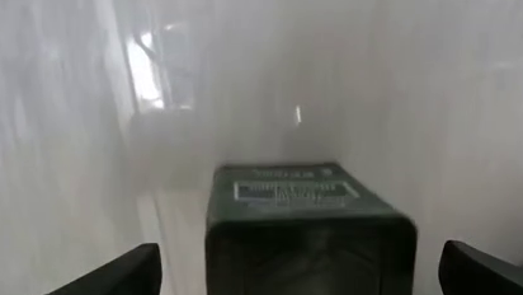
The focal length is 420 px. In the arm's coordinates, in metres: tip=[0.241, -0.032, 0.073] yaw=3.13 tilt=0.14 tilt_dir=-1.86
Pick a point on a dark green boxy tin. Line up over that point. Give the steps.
Dark green boxy tin: at (311, 243)
Going straight down, the gripper lands at: (307, 261)
Offset right in the picture ≈ 0.001 m
Offset up in the picture ≈ 0.005 m
Picture right, in the arm's axes = (cos(yaw), sin(yaw)) = (cos(3.13), sin(3.13)) = (-1.000, 0.012)
Picture up, in the arm's axes = (-sin(yaw), cos(yaw)) = (-0.012, -1.000)
Move = offset right × picture right + offset up × picture up = 0.001 × (-1.000, 0.012) + 0.005 × (-0.012, -1.000) = (-0.001, -0.005) m
Goal = tip + move = (0.241, -0.032) + (-0.001, -0.005) = (0.240, -0.037) m
Distance to move = √((-0.001)² + (-0.005)²) = 0.005 m
Lined up to begin with (within 0.02 m)? 0.005 < 0.02, so yes
